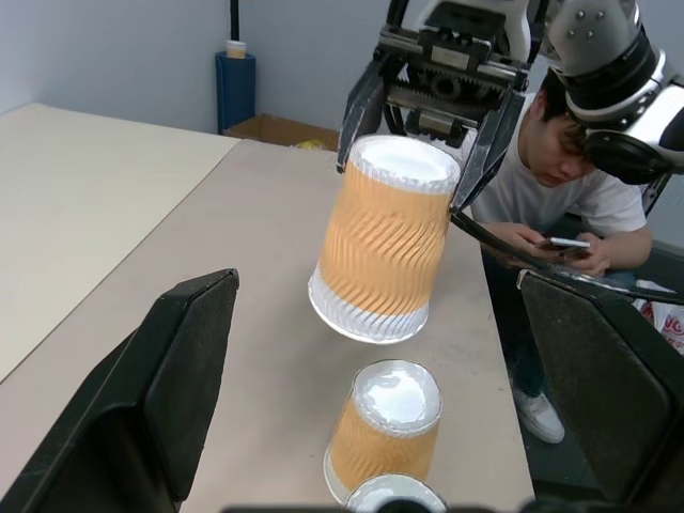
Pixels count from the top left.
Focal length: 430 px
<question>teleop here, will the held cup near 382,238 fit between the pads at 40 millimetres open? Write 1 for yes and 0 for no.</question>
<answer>0</answer>
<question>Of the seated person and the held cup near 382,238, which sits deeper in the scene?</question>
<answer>Farther: the seated person</answer>
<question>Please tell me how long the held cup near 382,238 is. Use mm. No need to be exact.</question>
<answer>Maybe 108 millimetres.</answer>
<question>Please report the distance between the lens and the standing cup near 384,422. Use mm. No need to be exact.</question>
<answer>The camera is 218 millimetres from the standing cup near 384,422.</answer>
